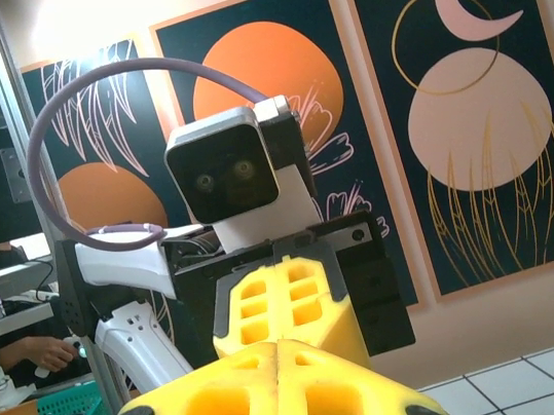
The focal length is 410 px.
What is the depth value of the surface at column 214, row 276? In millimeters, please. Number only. 192
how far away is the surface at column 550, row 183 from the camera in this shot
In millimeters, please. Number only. 739
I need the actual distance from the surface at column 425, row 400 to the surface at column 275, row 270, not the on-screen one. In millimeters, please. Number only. 106
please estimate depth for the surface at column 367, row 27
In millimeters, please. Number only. 715
